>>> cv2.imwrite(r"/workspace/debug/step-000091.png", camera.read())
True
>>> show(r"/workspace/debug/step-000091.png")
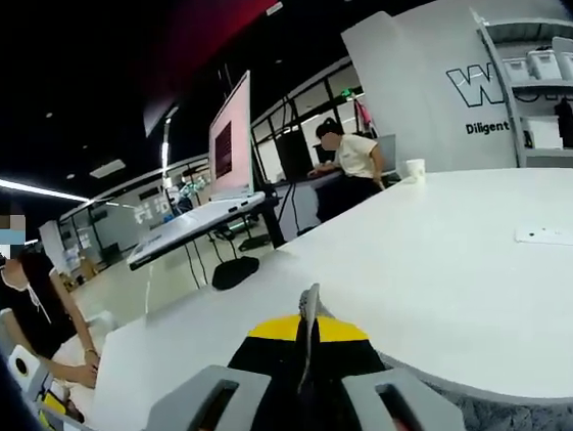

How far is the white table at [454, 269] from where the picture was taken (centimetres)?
19.4
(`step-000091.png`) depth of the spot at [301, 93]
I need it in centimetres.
389.9
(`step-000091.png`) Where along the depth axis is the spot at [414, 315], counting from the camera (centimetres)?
16.4
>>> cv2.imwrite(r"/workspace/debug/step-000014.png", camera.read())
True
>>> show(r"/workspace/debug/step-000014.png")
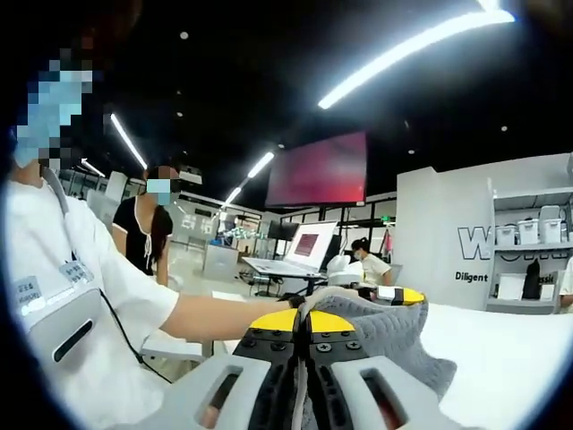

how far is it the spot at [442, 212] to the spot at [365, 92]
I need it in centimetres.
199.3
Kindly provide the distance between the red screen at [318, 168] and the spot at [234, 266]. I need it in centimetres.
356.2
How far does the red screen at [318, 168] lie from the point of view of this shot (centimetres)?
88.0
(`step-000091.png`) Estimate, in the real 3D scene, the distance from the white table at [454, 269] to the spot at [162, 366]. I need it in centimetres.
37.1
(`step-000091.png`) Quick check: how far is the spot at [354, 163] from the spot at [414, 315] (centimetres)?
190.0
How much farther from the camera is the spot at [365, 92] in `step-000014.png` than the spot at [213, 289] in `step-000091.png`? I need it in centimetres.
133.4
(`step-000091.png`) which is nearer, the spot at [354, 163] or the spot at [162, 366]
spot at [162, 366]
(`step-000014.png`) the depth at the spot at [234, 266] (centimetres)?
390.4
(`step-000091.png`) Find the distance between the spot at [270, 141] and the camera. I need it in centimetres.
500.5
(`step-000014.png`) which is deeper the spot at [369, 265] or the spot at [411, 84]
spot at [369, 265]
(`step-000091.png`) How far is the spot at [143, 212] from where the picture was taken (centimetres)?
477.6
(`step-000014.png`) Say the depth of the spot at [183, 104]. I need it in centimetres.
210.5
